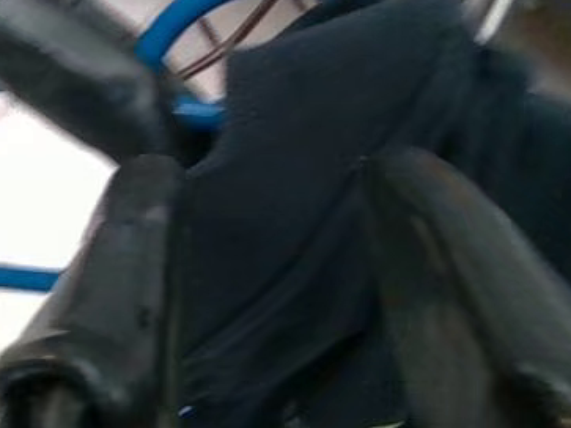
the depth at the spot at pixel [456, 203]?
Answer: 7.8 cm
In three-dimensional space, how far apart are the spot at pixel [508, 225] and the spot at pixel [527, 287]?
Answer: 1.0 cm
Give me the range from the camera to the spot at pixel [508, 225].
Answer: 7.6 cm
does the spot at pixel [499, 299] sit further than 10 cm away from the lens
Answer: nope
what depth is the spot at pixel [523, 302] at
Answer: 6.7 cm
